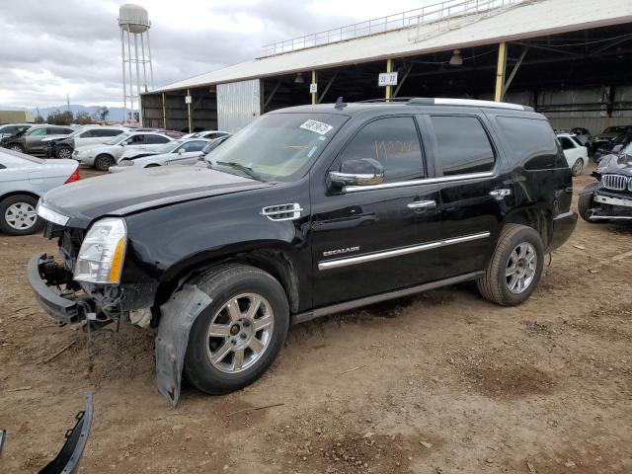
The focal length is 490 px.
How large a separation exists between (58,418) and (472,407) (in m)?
2.56

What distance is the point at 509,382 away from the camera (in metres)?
3.43

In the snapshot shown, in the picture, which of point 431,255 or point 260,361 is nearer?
point 260,361

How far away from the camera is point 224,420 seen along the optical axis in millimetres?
2908

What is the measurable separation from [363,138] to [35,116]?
8986 cm

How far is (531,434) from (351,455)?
111 cm

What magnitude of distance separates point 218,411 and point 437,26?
26.9m

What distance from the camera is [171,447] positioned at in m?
2.66

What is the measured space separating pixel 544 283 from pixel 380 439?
12.0 ft

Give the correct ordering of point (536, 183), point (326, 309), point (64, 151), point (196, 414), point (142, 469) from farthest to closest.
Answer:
point (64, 151) > point (536, 183) > point (326, 309) > point (196, 414) > point (142, 469)

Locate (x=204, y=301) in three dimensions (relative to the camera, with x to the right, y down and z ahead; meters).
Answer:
(-0.66, 0.39, 2.89)

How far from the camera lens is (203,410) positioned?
9.86 feet

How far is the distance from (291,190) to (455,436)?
1.84 meters

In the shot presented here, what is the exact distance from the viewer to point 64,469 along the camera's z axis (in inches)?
71.2

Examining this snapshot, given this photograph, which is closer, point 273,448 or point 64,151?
point 273,448

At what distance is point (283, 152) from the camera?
375 centimetres

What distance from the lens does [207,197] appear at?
10.0ft

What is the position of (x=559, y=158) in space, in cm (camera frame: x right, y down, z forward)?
(256, -83, 511)

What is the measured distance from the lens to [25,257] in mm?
6453

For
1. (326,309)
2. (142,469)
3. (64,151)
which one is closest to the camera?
(142,469)

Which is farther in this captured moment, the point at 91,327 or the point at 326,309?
the point at 326,309

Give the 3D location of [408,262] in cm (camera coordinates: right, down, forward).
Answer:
(75, 20, 392)

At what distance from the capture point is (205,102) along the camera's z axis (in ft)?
141
